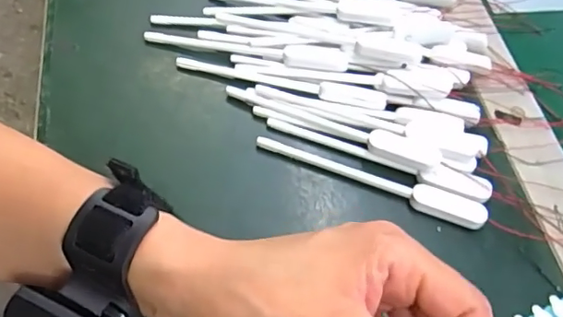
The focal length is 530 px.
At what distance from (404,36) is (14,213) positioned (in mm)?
268

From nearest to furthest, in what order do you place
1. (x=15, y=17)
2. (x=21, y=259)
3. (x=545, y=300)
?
1. (x=21, y=259)
2. (x=545, y=300)
3. (x=15, y=17)

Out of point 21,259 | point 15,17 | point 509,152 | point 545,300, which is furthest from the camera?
point 15,17

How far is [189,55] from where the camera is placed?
37.3cm

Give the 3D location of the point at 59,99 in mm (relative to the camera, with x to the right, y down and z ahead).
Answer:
(-150, -40, 359)

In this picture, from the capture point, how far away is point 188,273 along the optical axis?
0.679ft

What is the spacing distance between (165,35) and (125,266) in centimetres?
21.2

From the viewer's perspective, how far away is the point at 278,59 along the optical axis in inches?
14.56

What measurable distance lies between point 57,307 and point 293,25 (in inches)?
9.62

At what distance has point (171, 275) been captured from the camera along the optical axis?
0.21m

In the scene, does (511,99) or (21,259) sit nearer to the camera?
(21,259)

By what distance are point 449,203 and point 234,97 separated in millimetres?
154

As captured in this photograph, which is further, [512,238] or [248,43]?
[248,43]

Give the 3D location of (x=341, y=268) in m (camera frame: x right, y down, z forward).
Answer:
(0.023, 0.042, 0.203)

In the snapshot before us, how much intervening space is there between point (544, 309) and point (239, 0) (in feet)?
0.95

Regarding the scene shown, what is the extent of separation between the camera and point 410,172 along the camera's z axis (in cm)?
33.1

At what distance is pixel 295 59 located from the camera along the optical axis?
1.207 feet

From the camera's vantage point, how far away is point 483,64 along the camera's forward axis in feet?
1.24

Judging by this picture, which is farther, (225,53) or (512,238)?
(225,53)

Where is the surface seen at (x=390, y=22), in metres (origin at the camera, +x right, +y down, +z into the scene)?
(0.077, -0.096, 0.376)

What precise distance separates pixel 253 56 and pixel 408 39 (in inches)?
4.30

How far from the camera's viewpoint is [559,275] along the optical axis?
31.0 centimetres

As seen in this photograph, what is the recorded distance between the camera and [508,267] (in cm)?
31.1
